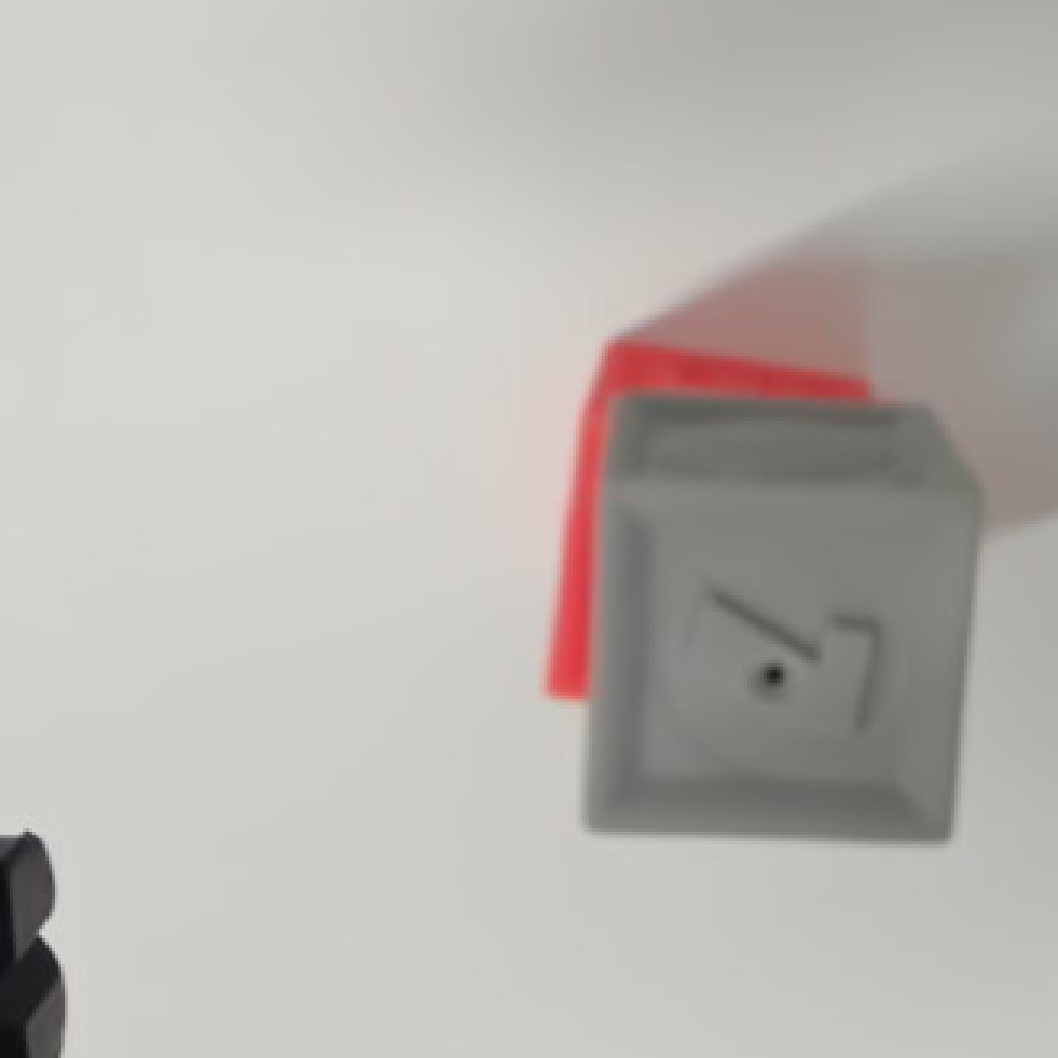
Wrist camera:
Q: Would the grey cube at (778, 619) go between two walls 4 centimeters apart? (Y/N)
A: N
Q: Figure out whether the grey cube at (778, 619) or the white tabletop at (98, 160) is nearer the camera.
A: Closer: the grey cube
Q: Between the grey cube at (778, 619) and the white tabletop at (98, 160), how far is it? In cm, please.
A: ~17 centimeters
